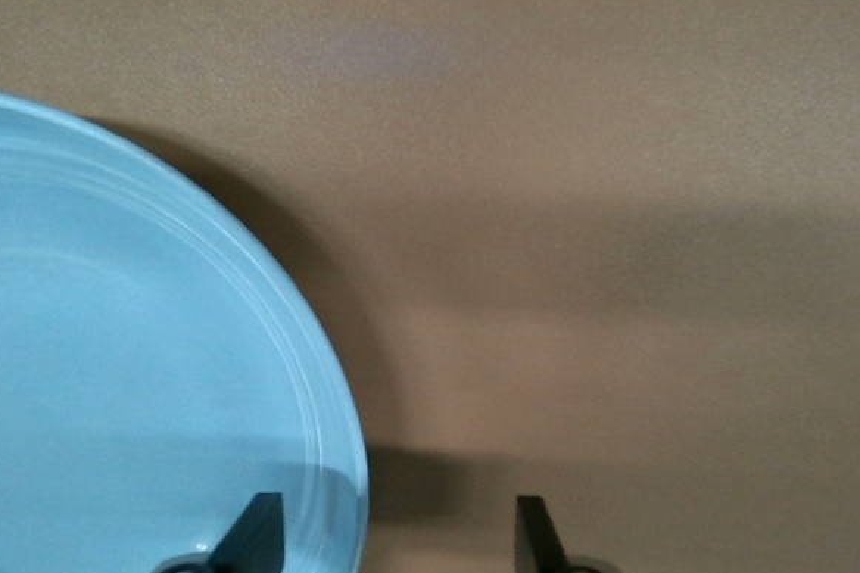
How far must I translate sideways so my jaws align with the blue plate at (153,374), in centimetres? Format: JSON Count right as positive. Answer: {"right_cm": -7.2}
